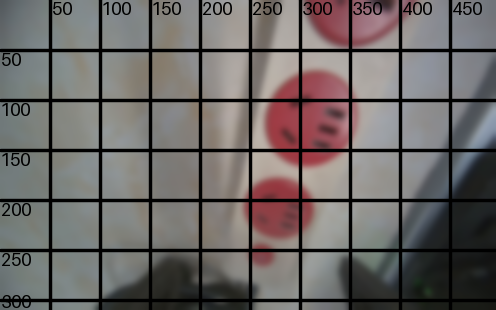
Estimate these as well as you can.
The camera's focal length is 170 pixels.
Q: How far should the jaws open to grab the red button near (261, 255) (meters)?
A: A gripper closing on the red button near (261, 255) needs an opening of about 0.016 m.
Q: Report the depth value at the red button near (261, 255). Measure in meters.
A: Seen from the camera, the red button near (261, 255) lies at a depth of 0.106 m.
